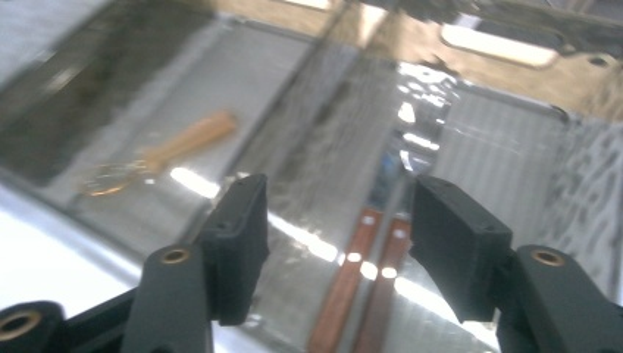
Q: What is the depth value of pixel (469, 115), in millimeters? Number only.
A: 266
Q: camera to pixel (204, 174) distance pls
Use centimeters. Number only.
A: 25.8
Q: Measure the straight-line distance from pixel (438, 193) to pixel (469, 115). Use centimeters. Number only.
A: 21.2
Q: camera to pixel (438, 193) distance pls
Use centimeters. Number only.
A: 8.7
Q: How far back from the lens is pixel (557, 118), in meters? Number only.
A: 0.254
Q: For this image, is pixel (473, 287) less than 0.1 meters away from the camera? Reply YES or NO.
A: YES
